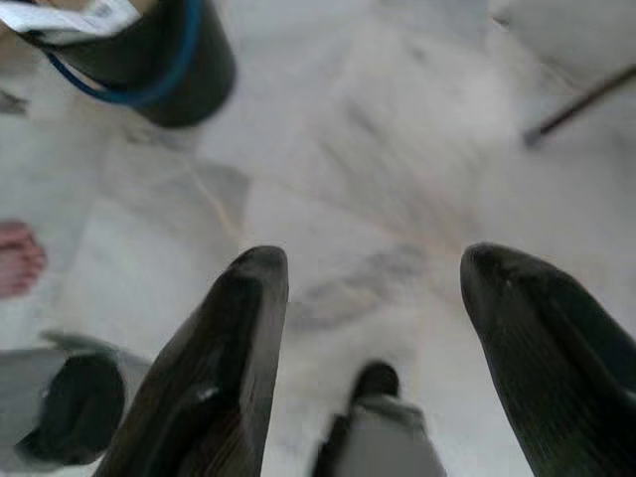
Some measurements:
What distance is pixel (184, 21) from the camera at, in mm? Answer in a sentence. Measured from the camera, pixel (184, 21) is 546 millimeters away.
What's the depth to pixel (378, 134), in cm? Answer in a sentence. Pixel (378, 134) lies at roughly 67.5 centimeters from the camera.
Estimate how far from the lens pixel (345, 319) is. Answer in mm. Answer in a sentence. From the lens, pixel (345, 319) is about 638 millimeters away.
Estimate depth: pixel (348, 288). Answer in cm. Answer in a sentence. Pixel (348, 288) is at a depth of 64.5 centimeters.
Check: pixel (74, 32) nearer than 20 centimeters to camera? no
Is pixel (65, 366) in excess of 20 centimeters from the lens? yes
